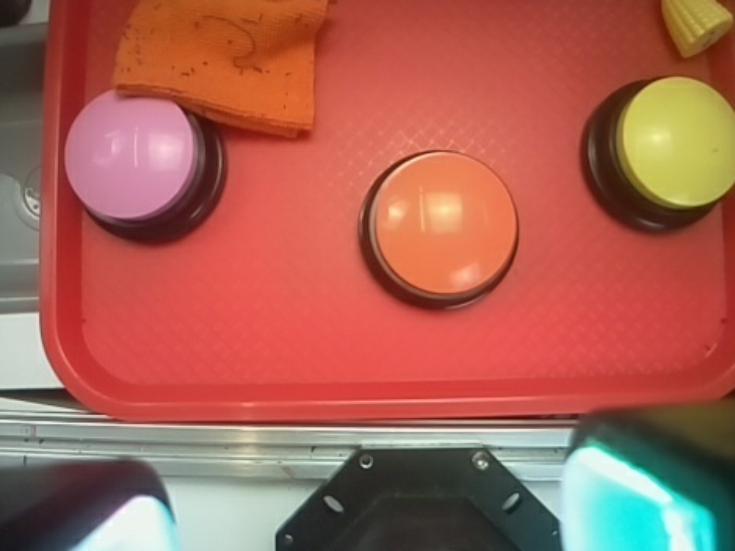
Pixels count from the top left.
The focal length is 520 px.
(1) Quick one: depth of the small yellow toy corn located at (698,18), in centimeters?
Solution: 27.3 centimeters
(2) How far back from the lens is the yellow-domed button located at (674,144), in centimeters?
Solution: 26.6 centimeters
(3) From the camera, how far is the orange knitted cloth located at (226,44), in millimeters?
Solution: 272 millimeters
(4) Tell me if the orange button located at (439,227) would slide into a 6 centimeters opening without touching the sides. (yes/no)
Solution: no
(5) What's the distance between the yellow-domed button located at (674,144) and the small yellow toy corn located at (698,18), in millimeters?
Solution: 81 millimeters
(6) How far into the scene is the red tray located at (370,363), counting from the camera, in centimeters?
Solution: 29.3 centimeters
